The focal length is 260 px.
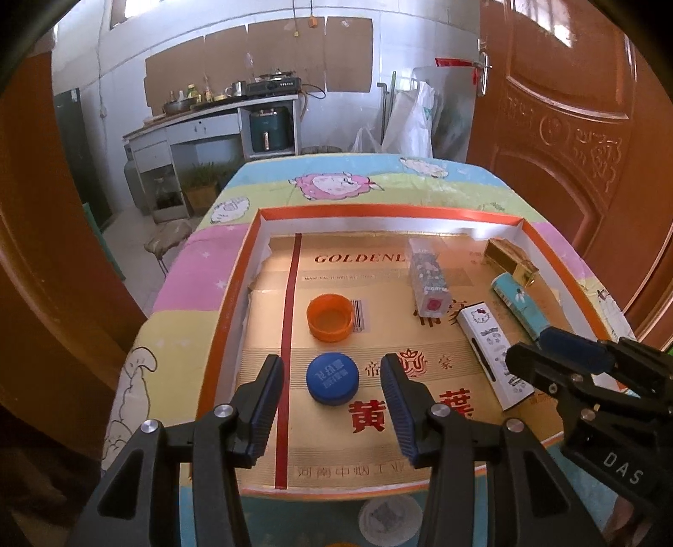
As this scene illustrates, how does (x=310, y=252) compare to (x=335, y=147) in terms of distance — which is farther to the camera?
(x=335, y=147)

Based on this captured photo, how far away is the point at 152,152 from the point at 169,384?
1.816 metres

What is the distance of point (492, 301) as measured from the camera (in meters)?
0.185

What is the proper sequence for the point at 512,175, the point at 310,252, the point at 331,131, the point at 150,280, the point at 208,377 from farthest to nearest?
the point at 331,131
the point at 150,280
the point at 512,175
the point at 310,252
the point at 208,377

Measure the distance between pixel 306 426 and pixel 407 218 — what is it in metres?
0.208

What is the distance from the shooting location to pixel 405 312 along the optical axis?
17.8cm

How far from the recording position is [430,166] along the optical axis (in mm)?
458

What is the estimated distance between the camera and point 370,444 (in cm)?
11.5

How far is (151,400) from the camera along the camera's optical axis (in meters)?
0.122

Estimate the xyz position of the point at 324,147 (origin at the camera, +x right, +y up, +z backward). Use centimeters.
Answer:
(-8.4, 94.3, -178.6)

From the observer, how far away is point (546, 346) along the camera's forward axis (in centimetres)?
12.5

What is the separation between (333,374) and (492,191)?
0.435 meters

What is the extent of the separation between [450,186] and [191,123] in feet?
5.022

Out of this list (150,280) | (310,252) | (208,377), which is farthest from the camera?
(150,280)

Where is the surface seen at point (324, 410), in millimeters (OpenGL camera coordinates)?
(-6, -76, -130)

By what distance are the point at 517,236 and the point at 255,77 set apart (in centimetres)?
198.7

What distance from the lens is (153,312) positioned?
182 millimetres

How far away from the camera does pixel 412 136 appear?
1.186 metres

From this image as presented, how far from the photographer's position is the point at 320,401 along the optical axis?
13.1 cm

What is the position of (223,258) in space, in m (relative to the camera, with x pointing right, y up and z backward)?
(-0.108, 0.015, -0.232)

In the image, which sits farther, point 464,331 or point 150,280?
point 150,280

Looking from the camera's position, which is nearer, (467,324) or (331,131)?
(467,324)

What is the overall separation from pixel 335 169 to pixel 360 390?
0.373 metres
